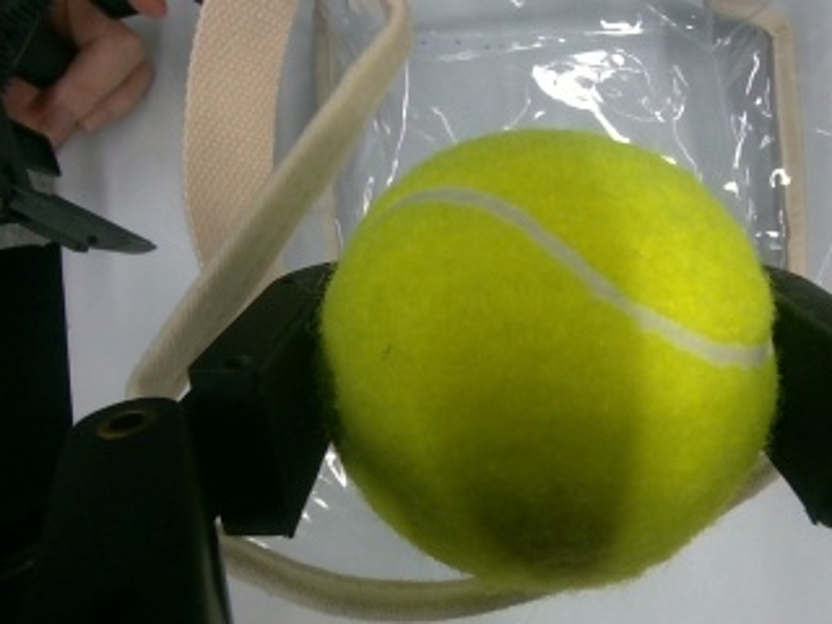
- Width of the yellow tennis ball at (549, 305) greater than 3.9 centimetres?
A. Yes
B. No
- A. Yes
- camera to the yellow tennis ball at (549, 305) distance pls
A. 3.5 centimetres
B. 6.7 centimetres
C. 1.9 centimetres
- B. 6.7 centimetres
